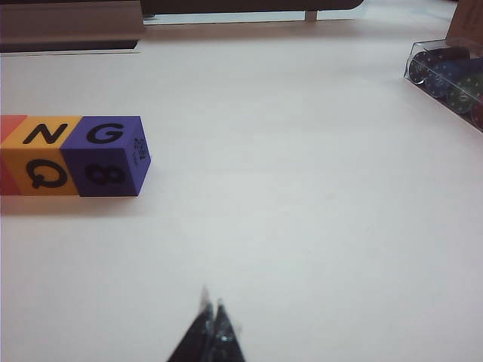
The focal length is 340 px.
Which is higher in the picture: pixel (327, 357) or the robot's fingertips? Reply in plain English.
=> In the picture, the robot's fingertips appear higher than pixel (327, 357).
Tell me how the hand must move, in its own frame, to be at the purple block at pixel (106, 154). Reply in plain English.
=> In the gripper's own frame, the offset from the fingertips to the purple block at pixel (106, 154) is 10.4 cm to the left, 4.3 cm down and 17.7 cm forward.
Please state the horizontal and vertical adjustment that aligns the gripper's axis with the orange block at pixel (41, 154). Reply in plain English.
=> It's 15.6 cm to the left and 4.4 cm down.
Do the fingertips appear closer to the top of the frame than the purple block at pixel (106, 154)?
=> No.
